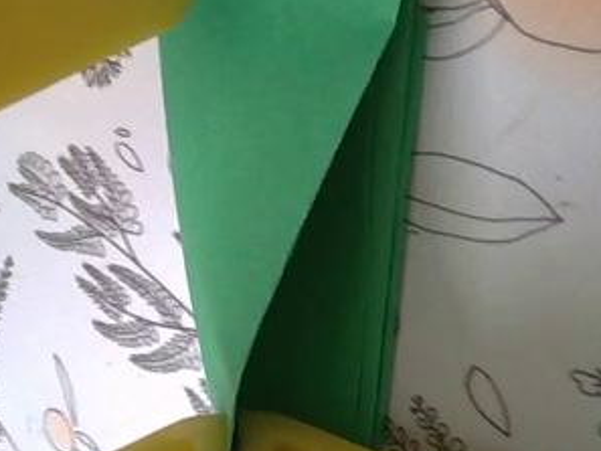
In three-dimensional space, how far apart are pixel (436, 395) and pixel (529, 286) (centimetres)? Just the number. 1.7
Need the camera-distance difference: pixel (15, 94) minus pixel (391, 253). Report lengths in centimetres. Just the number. -2.1
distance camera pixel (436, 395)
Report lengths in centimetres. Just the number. 8.7
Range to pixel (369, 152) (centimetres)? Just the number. 8.4
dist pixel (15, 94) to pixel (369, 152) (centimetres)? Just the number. 3.7
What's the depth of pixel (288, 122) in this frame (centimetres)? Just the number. 8.8
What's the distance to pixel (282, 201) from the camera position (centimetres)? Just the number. 9.0
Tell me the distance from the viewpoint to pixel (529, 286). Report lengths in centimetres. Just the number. 7.8
